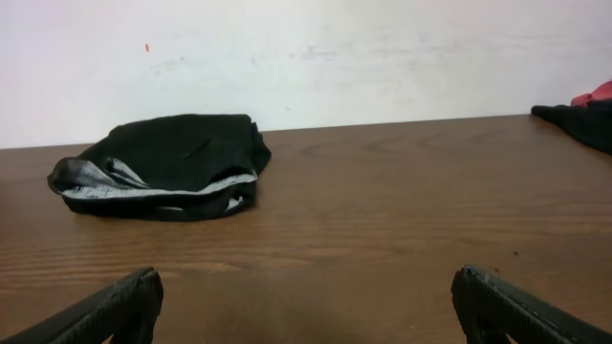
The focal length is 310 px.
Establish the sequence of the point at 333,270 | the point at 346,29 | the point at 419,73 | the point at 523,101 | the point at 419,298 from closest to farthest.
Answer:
the point at 419,298, the point at 333,270, the point at 346,29, the point at 419,73, the point at 523,101

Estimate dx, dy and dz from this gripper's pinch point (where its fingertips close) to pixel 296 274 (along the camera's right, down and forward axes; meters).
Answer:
(-0.011, 0.068, 0.213)

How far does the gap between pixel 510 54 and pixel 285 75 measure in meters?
0.432

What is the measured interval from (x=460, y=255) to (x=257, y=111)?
42.5 centimetres

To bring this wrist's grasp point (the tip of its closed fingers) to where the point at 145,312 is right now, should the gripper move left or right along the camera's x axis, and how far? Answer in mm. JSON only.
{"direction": "left", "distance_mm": 45}

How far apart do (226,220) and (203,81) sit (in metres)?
0.294

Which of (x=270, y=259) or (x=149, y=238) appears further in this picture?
(x=149, y=238)

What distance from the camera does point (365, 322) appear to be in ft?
0.862

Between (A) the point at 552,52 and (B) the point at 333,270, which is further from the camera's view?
(A) the point at 552,52

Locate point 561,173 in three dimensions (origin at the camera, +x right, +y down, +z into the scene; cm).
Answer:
(37.7, 0.2, 45.8)

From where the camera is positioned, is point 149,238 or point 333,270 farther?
point 149,238

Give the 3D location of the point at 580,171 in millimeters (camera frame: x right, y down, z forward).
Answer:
(406, -1, 459)

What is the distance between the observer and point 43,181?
47.3cm

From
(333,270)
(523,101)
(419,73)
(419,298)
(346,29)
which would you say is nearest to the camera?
(419,298)

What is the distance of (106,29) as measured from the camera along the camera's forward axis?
1.630ft

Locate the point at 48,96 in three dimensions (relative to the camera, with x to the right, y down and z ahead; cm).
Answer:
(-45.8, -13.2, 53.8)

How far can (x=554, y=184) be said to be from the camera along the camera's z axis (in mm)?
432

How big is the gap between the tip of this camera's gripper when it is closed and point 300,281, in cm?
21.9

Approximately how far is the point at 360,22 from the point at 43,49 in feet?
1.724

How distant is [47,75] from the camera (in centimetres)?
52.1

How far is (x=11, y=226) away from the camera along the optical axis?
380 mm

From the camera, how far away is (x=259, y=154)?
19.94 inches

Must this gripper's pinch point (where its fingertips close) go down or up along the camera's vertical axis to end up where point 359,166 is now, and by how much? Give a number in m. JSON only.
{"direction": "up", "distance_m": 0.043}

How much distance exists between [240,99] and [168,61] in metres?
0.135

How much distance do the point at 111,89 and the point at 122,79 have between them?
0.029 metres

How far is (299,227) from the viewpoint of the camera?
0.369 meters

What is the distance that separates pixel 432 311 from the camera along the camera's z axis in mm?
271
